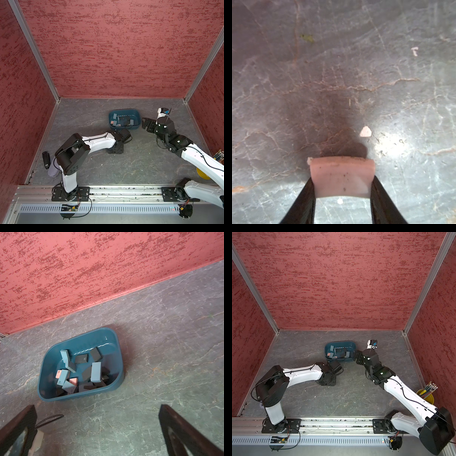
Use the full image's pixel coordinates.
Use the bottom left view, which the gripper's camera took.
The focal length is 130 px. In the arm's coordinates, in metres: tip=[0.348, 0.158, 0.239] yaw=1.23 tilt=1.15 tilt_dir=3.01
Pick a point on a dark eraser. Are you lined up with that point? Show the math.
Dark eraser: pixel (82, 358)
Where the gripper would land if lowered straight down: (143, 431)
Gap right in the picture ≈ -0.150 m
Gap up in the picture ≈ 0.184 m
Picture right, in the arm's axes = (cos(yaw), sin(yaw)) = (cos(1.23), sin(1.23)) = (0.334, 0.942)
Picture up, in the arm's axes = (-sin(yaw), cos(yaw)) = (-0.942, 0.334)
Move = gap right * picture right + gap up * picture up = -0.150 * (0.334, 0.942) + 0.184 * (-0.942, 0.334) = (-0.223, -0.080) m
Target = tip + move = (0.348, 0.158) + (-0.223, -0.080) = (0.125, 0.078) m
Length of the move = sqrt((-0.223)^2 + (-0.080)^2) = 0.237 m
Lined up (within 0.02 m)? 0.237 >= 0.02, so no
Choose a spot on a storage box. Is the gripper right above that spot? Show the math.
Storage box: pixel (78, 394)
Where the gripper would land if lowered straight down: (143, 431)
Gap right in the picture ≈ -0.120 m
Gap up in the picture ≈ 0.063 m
Picture right, in the arm's axes = (cos(yaw), sin(yaw)) = (cos(1.23), sin(1.23)) = (0.334, 0.942)
Picture up, in the arm's axes = (-sin(yaw), cos(yaw)) = (-0.942, 0.334)
Move = gap right * picture right + gap up * picture up = -0.120 * (0.334, 0.942) + 0.063 * (-0.942, 0.334) = (-0.099, -0.092) m
Target = tip + move = (0.348, 0.158) + (-0.099, -0.092) = (0.249, 0.066) m
Length of the move = sqrt((-0.099)^2 + (-0.092)^2) = 0.135 m
Lined up (within 0.02 m)? 0.135 >= 0.02, so no
